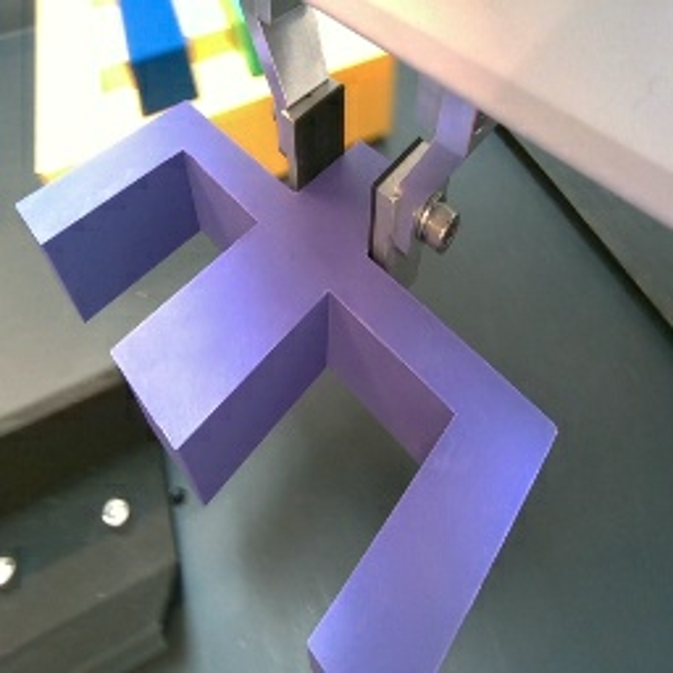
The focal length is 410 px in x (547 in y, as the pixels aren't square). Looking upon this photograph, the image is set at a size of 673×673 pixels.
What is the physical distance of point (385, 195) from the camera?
11.3cm

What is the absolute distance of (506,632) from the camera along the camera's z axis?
17.1cm

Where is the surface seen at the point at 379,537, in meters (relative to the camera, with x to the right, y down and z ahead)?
(0.011, 0.033, 0.089)

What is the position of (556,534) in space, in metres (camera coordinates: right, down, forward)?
(0.104, 0.069, 0.187)

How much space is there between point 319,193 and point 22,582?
0.184 meters

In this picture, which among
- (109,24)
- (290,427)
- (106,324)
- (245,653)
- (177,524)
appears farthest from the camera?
(109,24)

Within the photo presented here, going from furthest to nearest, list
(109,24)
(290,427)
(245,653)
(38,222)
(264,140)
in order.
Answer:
(109,24)
(264,140)
(290,427)
(245,653)
(38,222)

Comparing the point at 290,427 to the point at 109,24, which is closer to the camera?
the point at 290,427

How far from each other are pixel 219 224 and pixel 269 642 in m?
0.132

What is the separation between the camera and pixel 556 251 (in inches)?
10.34

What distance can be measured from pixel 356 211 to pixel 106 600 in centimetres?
16.3

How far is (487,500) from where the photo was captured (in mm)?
93

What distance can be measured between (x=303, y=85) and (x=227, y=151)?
36 millimetres

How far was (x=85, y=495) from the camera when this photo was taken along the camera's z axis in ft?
0.651

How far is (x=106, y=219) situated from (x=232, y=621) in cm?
13.3

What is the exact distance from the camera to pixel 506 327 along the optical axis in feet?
0.783

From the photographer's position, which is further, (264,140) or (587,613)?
(264,140)

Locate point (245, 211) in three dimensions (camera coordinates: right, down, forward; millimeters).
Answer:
(-28, -31, 136)

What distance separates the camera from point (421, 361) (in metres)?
0.110

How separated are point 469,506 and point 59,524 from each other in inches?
7.56

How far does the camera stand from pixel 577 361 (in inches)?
8.91

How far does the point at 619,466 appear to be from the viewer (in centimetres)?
19.9
